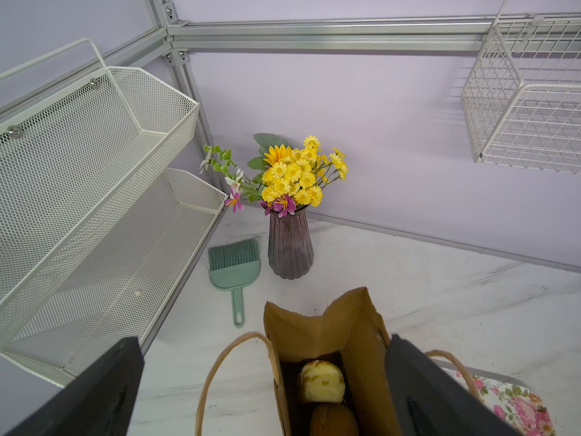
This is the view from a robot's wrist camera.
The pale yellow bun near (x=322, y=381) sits 12.4 inches from the gripper's fingertips.
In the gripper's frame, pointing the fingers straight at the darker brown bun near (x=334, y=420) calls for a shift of 3.4 inches right and 11.9 inches down.
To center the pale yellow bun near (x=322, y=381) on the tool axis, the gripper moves 2.8 inches right and 10.6 inches down.
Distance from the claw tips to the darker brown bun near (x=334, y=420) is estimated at 13.2 inches.
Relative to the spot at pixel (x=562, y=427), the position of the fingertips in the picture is higher.
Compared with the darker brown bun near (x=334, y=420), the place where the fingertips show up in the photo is higher.
